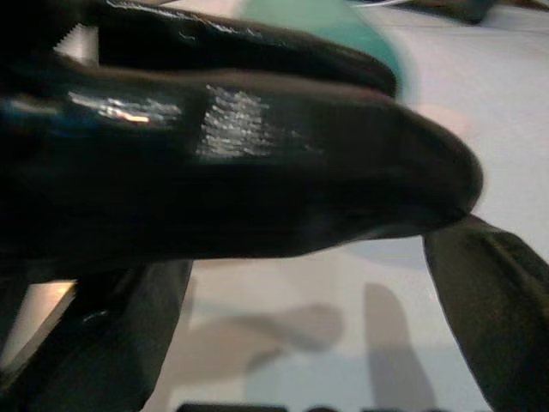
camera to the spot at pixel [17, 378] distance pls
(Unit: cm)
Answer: The spot at pixel [17, 378] lies at roughly 5.3 centimetres from the camera.
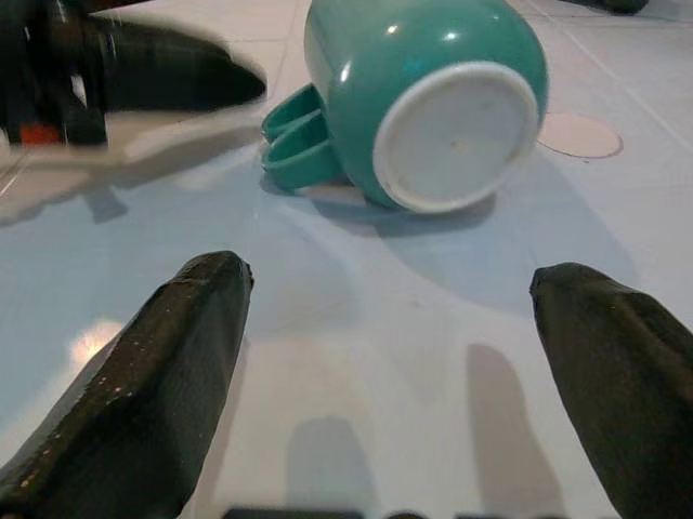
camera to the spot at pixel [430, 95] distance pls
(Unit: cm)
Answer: The spot at pixel [430, 95] lies at roughly 12.5 centimetres from the camera.
